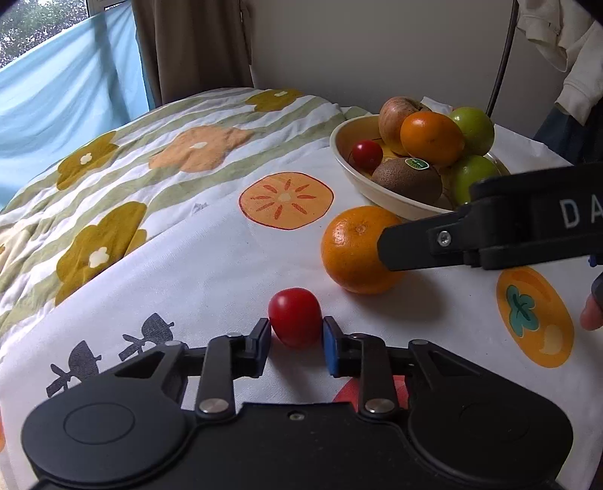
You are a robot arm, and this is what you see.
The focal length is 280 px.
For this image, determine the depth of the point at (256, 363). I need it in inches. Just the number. 4.2
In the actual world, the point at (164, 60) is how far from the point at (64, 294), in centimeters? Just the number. 110.8
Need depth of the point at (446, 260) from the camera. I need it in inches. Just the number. 3.5
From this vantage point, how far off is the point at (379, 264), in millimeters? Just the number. 157
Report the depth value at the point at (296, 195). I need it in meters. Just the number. 0.253
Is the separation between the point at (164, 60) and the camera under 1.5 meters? yes
